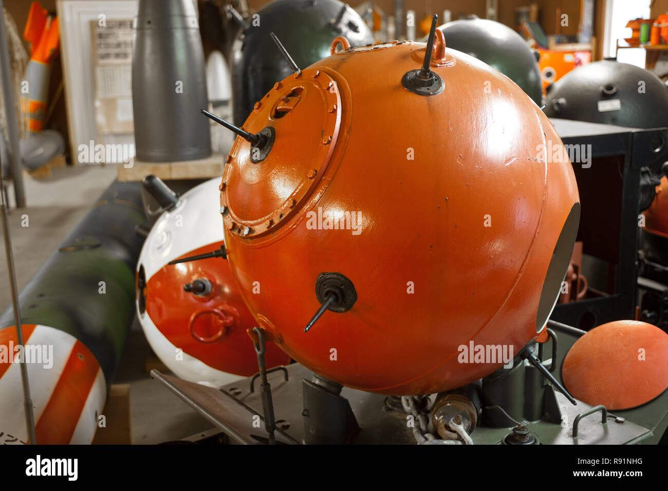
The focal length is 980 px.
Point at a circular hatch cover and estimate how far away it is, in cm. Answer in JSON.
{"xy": [286, 157], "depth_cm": 230.8}
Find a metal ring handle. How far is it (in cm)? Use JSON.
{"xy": [218, 332], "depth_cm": 326.9}
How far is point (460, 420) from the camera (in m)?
2.52
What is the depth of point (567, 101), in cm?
453.6
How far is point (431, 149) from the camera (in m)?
2.23
